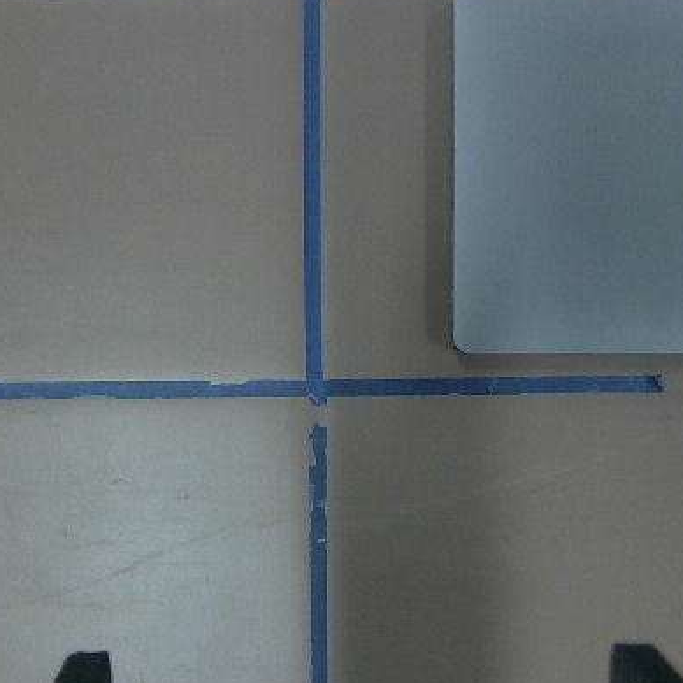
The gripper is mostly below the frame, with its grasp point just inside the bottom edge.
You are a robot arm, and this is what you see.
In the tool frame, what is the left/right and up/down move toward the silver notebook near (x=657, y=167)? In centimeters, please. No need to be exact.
Right: 20cm / up: 14cm.
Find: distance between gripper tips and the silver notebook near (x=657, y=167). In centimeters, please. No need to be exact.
Roughly 41cm.
